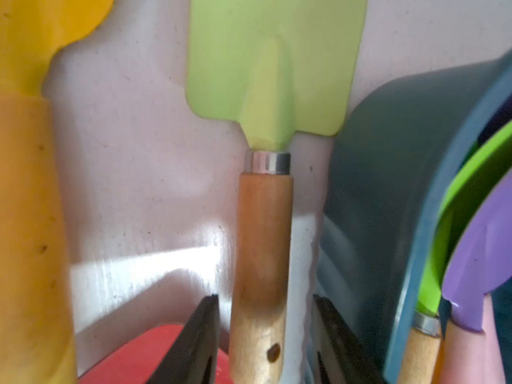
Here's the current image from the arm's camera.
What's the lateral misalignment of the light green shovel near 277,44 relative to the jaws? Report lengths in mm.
6mm right
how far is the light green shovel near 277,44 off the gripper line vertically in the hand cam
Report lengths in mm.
84mm up
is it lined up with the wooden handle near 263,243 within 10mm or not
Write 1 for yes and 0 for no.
0
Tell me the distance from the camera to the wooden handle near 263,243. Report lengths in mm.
About 96mm
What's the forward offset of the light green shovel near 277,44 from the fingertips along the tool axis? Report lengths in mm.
About 51mm
